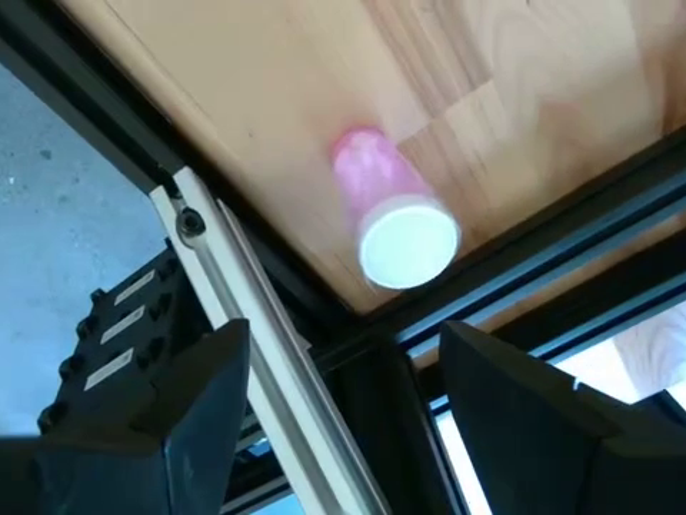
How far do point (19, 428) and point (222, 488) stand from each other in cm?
174.9

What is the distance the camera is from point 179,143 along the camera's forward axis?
161mm

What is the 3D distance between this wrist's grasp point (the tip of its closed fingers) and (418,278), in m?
0.03

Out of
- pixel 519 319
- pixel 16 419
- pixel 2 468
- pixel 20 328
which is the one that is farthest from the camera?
pixel 16 419

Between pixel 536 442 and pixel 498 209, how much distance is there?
13.5 cm

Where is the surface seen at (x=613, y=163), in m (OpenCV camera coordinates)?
(0.108, -0.037, 0.193)

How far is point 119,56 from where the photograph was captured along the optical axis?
14.1 centimetres

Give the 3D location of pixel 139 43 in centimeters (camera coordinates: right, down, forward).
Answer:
(-6.4, -6.7, 14.0)

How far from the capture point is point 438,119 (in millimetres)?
170

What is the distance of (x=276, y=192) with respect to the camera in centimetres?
17.7

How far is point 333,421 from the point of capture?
154 mm

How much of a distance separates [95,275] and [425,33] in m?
1.18

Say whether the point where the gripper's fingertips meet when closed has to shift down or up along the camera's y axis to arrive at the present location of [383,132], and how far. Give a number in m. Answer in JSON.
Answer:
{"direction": "up", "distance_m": 0.064}

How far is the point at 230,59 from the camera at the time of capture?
0.482 feet

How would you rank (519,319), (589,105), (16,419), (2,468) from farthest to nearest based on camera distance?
(16,419), (519,319), (589,105), (2,468)

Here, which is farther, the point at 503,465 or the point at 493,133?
the point at 493,133

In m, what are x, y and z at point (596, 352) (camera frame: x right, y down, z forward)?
(0.137, 0.051, 0.261)

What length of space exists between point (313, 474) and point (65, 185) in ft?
3.46

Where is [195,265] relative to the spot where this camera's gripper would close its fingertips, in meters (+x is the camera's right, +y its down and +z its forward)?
(-0.054, -0.016, 0.049)

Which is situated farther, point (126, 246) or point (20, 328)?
point (20, 328)

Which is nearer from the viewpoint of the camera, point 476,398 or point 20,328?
point 476,398

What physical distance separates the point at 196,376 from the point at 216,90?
112 mm

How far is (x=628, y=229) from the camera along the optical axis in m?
0.19

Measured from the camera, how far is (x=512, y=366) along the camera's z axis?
82 millimetres

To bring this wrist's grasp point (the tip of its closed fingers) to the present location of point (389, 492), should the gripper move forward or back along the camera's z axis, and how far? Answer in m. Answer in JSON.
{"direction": "forward", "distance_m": 0.047}

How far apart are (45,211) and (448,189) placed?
1087 mm

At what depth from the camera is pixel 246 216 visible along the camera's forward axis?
0.592 feet
